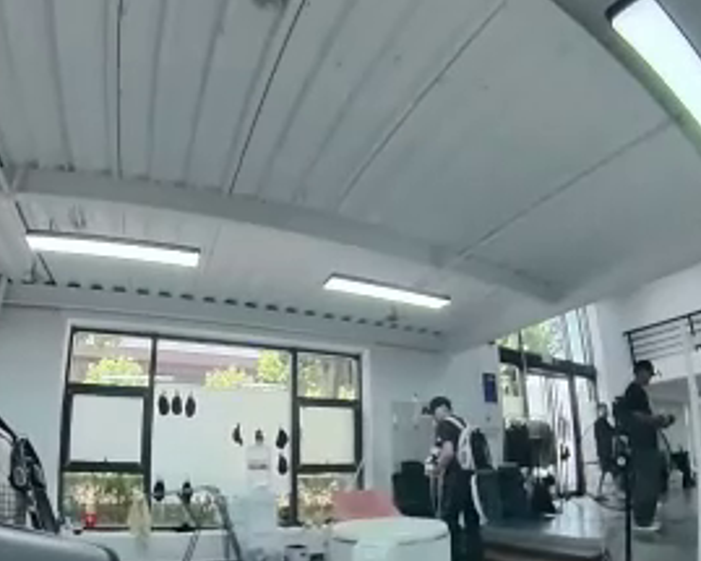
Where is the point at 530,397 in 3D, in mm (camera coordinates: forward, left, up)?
(5145, -2574, -1542)

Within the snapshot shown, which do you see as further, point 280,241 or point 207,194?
point 280,241

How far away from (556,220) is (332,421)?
3314 millimetres

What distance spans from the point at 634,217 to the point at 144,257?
3.58 meters

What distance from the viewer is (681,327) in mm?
5345

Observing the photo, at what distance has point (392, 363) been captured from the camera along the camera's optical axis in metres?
4.87

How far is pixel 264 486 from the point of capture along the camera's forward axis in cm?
343.8

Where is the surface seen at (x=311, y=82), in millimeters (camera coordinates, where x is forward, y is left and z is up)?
(1948, 179, 979)

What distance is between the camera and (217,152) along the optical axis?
231.8 cm

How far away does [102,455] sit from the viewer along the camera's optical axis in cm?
339.7

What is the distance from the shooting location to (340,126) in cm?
221.4

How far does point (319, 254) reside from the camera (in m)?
3.43

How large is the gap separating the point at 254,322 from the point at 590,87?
11.875ft

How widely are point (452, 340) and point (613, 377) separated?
8.828 ft

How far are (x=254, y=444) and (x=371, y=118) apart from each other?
3405 millimetres

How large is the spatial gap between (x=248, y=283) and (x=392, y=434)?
2.43 meters

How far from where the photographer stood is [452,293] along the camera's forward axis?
4.13 m

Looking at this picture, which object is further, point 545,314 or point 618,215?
point 545,314

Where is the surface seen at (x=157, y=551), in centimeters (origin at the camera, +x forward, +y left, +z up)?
(283.5, 184.4, -244.5)

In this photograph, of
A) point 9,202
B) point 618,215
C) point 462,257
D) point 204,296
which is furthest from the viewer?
point 204,296

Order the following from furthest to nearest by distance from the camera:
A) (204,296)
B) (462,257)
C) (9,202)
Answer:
(204,296) → (462,257) → (9,202)

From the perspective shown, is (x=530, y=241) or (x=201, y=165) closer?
(x=201, y=165)

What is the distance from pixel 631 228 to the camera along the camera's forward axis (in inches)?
115.42
